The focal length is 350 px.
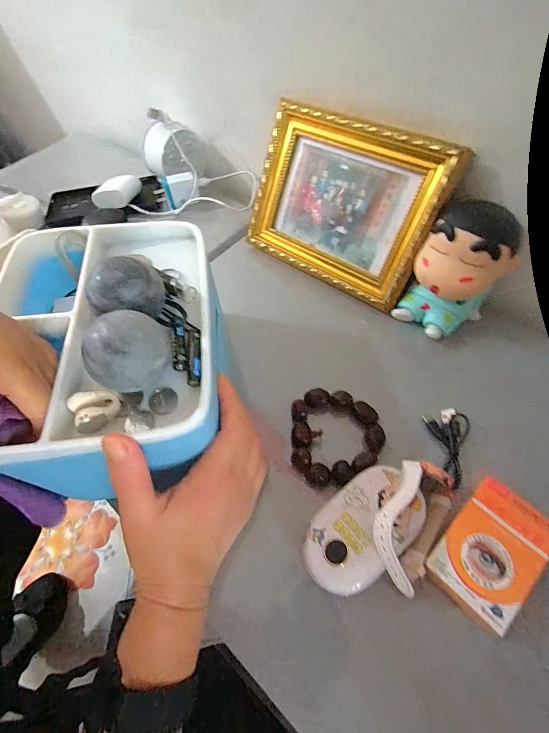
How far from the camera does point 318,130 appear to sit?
0.366m

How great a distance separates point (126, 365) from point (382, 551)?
20.0 centimetres

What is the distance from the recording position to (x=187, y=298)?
0.265 meters

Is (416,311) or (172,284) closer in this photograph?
(172,284)

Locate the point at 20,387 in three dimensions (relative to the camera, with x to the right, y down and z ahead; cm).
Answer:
(-14.6, 1.2, 20.0)

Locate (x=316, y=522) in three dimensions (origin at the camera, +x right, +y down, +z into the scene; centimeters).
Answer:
(3.1, 11.3, 25.4)

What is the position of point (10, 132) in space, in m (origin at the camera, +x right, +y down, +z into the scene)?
(-0.845, -0.751, 1.119)

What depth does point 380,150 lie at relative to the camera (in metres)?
0.337

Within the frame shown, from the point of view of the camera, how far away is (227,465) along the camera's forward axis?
0.235 m

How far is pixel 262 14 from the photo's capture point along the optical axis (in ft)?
1.179

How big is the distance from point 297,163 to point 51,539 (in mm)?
794

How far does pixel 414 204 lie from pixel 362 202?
0.183 ft

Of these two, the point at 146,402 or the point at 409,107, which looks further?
the point at 409,107

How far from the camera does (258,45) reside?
0.387 metres

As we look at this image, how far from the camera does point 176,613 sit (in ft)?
0.719

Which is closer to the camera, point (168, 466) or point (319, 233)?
point (168, 466)

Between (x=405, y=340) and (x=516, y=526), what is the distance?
186 millimetres

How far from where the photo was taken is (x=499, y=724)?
0.942 ft

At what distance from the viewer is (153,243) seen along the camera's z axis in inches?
12.32

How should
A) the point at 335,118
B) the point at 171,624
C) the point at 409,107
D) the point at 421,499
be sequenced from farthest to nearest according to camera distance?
the point at 335,118, the point at 409,107, the point at 421,499, the point at 171,624

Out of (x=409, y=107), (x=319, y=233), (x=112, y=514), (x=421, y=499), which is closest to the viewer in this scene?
(x=421, y=499)

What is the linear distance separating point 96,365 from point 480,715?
418 millimetres

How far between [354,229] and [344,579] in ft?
1.079
